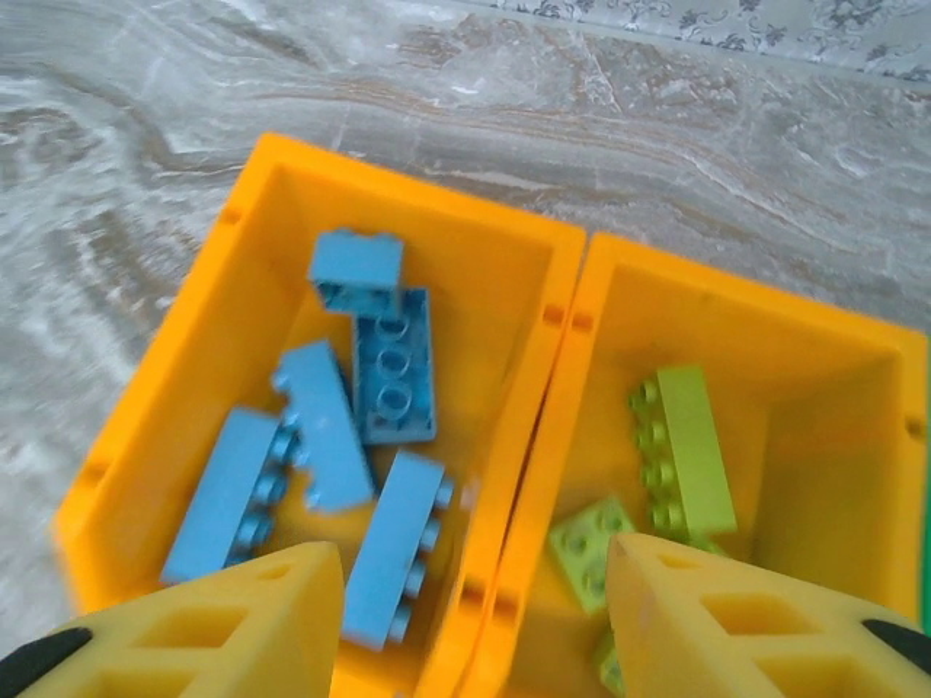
(1) How far must the jaws travel forward to reach the level of the small blue brick at (309, 377)?
1) 6.5 cm
2) 23.1 cm
3) 43.7 cm
4) 12.3 cm
Solution: 4
(2) How far must the jaws travel forward to reach the level of the lime green lego at (677, 435)?
1) 1.1 cm
2) 11.5 cm
3) 5.3 cm
4) 2.4 cm
Solution: 2
(3) Is the lime green lego at (677, 435) sitting left or right of the fingertips?
1) left
2) right
Solution: 2
(4) Does reaching the small blue brick at (309, 377) mean moving the hand left or right?
1) left
2) right
Solution: 1
